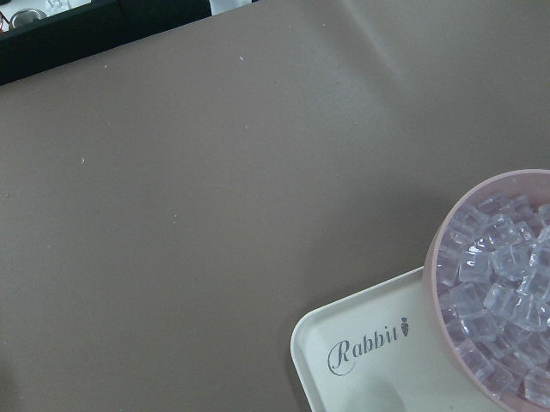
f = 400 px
Input: dist the spot at (198, 31) to the spot at (131, 312)?
a. 30 inches
b. 20 inches
c. 9 inches
d. 13 inches
Output: d. 13 inches
Input: depth from camera for the spot at (23, 191)
a. 28 inches
b. 16 inches
c. 48 inches
Output: b. 16 inches
Input: distance the spot at (486, 271) and the spot at (115, 286)
a. 13 inches
b. 22 inches
c. 8 inches
Output: a. 13 inches
Input: Measured from the camera, is the spot at (115, 286) farther than the spot at (486, 271)?
a. No
b. Yes
Output: b. Yes
Input: How far away from the viewer does the spot at (119, 313) sit?
a. 28 inches
b. 15 inches
c. 51 inches
d. 8 inches
Output: b. 15 inches
Input: Estimate how far from the lens the spot at (343, 287) is.
a. 3 inches
b. 9 inches
c. 16 inches
d. 5 inches
Output: c. 16 inches
Input: Need depth of the spot at (131, 312) from the camera.
a. 3 inches
b. 15 inches
c. 8 inches
d. 5 inches
Output: b. 15 inches
Input: Range to the spot at (198, 31)?
a. 42 inches
b. 19 inches
Output: b. 19 inches
